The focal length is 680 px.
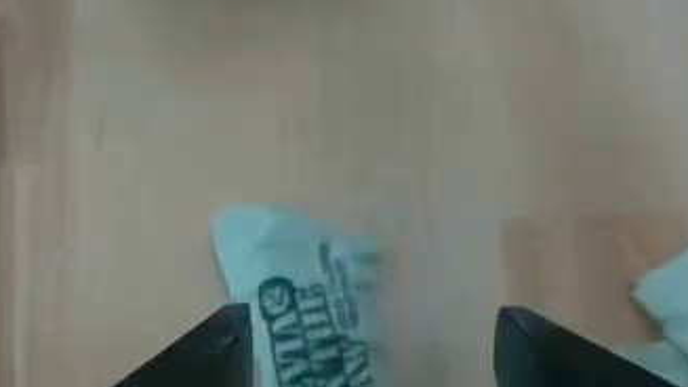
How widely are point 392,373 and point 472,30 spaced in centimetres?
7.9

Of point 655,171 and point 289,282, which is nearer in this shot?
point 289,282

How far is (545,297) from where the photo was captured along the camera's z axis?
0.461 ft

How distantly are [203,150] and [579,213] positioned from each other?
8.1 centimetres

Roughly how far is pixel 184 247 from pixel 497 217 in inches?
2.55

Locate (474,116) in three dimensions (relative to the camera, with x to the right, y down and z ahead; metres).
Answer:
(0.028, -0.017, 0.151)

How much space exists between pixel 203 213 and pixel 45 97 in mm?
40

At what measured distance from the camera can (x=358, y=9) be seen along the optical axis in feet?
0.507

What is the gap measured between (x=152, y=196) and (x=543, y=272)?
0.266ft

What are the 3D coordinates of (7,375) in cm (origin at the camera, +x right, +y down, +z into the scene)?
(-6.1, 3.3, 11.9)

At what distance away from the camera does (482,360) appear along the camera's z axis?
134 mm

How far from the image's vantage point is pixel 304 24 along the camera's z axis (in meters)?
0.151

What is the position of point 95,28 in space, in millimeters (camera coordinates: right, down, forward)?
(-52, -35, 142)

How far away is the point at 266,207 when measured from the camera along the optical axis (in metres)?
0.136

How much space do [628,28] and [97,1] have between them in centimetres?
12.1

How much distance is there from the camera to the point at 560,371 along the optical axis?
84 millimetres

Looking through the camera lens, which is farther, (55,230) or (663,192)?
(663,192)

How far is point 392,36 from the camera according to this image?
154 millimetres

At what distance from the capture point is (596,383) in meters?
0.078

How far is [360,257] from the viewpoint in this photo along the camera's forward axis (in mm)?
135
